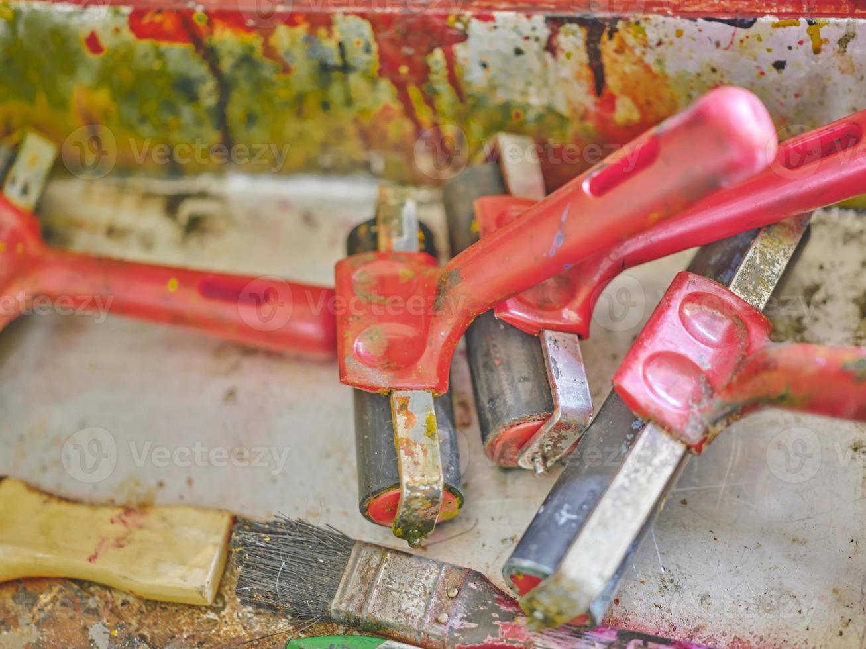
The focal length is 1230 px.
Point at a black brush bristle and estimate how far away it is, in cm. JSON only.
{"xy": [289, 565], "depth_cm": 38.2}
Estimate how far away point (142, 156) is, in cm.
47.0
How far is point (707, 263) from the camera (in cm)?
38.2
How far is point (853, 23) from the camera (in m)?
0.388
